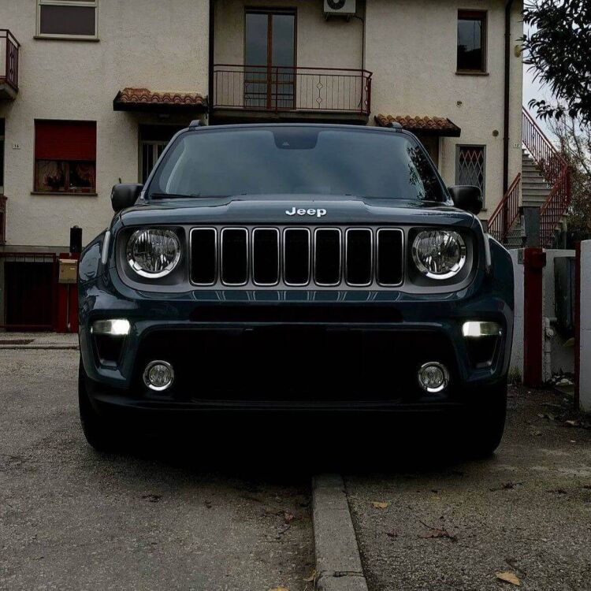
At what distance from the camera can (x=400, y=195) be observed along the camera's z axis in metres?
5.07

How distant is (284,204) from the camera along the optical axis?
4148 mm

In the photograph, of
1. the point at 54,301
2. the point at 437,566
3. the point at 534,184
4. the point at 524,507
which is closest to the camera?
the point at 437,566

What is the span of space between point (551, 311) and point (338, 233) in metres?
4.26

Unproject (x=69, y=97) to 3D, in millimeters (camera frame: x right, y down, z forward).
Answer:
(-5210, -4574, 20172)

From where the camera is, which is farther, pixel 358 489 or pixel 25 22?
pixel 25 22

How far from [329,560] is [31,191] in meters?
18.2

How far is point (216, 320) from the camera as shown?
12.8 ft

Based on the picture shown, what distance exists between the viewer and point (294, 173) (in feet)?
17.1

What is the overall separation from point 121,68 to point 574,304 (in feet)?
52.2

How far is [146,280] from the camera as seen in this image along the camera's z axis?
402 centimetres

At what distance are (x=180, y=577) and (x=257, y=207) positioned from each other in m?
1.76

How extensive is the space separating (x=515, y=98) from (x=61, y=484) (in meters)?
20.3

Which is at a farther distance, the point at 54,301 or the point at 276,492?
the point at 54,301

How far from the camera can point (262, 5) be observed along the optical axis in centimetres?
2212

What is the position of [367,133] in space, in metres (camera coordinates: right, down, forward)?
(0.47, -1.05, 5.65)

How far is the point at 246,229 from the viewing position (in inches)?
157

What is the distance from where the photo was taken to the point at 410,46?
22125mm

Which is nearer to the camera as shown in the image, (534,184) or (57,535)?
(57,535)

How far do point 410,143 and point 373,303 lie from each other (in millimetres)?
2075

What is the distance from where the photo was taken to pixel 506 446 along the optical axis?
5152 mm

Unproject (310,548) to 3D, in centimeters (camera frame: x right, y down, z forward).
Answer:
(6, 96, 332)

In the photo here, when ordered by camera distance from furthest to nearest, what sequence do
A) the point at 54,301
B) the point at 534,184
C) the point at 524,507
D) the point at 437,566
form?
the point at 534,184, the point at 54,301, the point at 524,507, the point at 437,566
